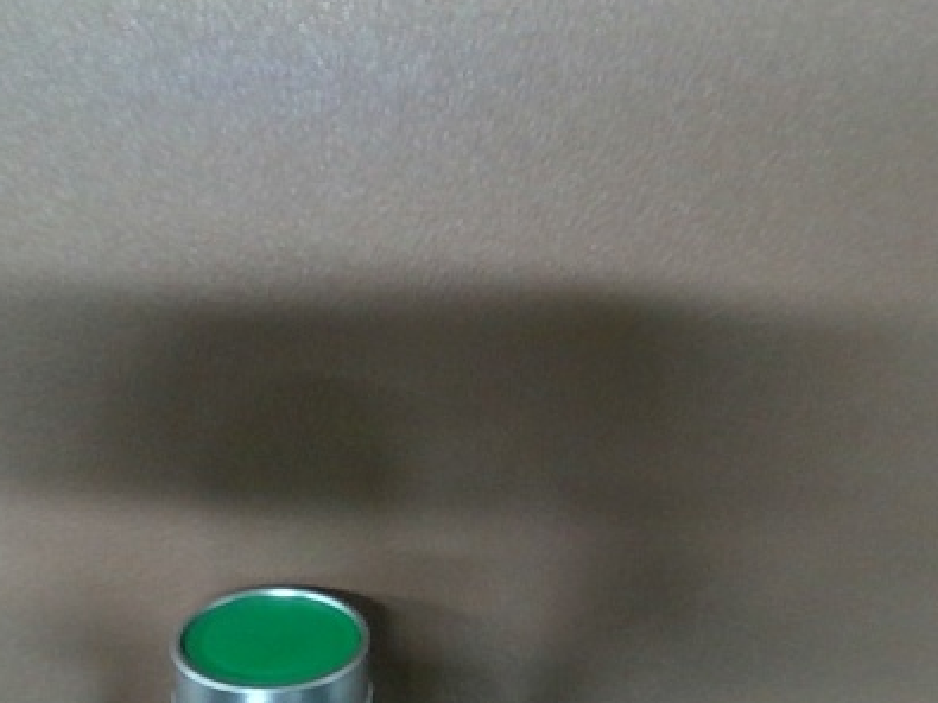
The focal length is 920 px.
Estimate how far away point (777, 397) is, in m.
0.14
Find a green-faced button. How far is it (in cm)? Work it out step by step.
Location: (260, 637)
Edges: (181, 638), (362, 638)
Apparent size = 362 − 181 = 181 px
Real size ≈ 2.6 cm
Depth = focal length × real size / apparent size = 920 × 2.6 / 181 = 13.2 cm
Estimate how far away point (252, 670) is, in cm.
12.5
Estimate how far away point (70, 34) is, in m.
0.12
